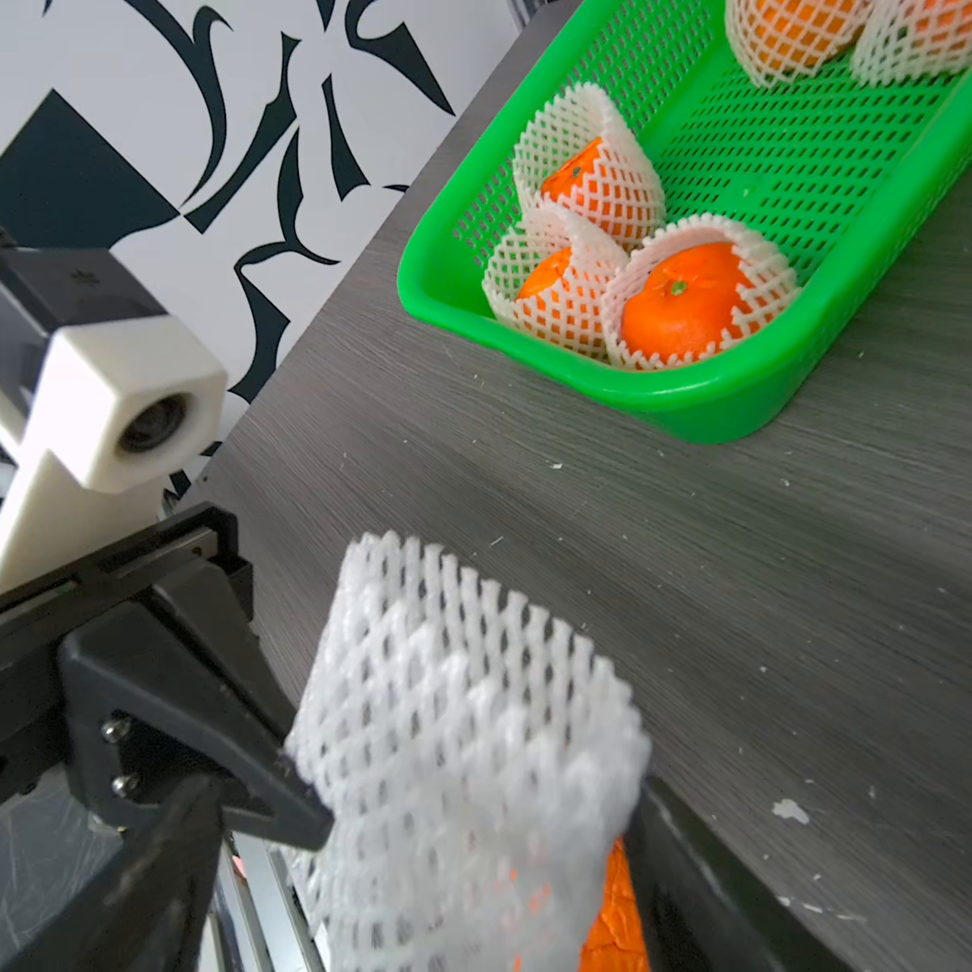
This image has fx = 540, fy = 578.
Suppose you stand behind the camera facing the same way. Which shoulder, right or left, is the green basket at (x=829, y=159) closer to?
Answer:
Right.
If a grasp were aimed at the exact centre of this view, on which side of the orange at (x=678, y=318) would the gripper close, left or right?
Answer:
Left.
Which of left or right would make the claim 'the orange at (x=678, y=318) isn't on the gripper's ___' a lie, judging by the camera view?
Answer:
Right.
